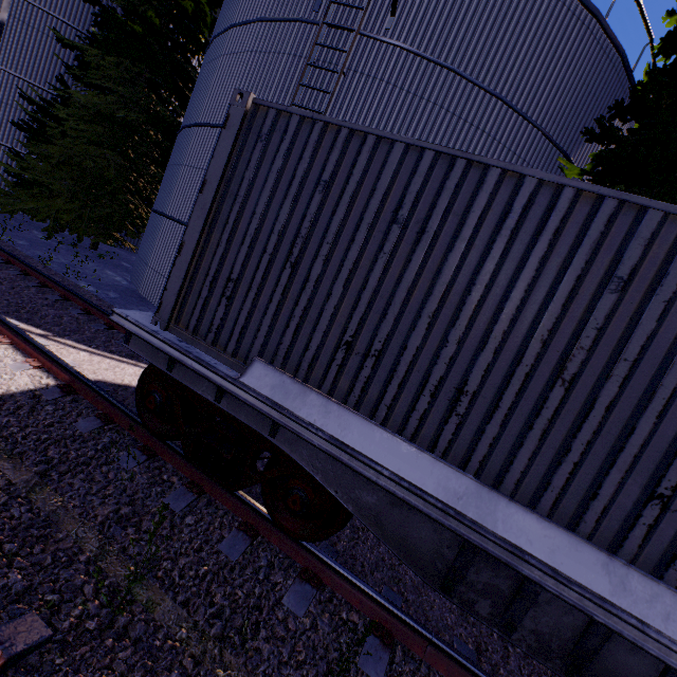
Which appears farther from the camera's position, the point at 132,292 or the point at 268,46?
the point at 132,292

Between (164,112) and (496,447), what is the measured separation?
55.2 feet

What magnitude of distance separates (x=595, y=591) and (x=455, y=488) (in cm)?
105

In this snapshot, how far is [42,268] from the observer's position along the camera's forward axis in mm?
9398

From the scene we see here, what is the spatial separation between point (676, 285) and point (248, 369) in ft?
11.2

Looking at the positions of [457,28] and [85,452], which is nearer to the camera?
[85,452]

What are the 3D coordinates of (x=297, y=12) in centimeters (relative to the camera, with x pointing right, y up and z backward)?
(-110, 882, -915)

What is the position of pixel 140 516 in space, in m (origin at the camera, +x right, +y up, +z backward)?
(-1.90, -1.71, -3.24)

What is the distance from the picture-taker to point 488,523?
254 centimetres

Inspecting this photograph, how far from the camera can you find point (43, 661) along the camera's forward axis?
2010mm

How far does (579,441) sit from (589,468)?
213mm

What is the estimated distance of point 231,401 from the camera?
343cm

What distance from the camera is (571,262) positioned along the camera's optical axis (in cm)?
253

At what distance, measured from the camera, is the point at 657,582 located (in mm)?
2301

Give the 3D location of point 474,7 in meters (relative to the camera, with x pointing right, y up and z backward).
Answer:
(3.34, 8.13, -8.32)

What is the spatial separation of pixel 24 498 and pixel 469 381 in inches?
158

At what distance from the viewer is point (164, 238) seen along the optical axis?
1124 centimetres

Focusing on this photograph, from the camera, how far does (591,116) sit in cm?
980

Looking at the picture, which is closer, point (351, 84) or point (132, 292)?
point (351, 84)

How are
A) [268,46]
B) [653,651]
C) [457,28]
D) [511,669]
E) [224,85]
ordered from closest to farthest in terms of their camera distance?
[653,651], [511,669], [457,28], [268,46], [224,85]

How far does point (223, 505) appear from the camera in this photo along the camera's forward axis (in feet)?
12.0

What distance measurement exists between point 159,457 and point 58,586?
1.61m

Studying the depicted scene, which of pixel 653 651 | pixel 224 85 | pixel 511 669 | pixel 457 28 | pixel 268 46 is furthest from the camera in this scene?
pixel 224 85
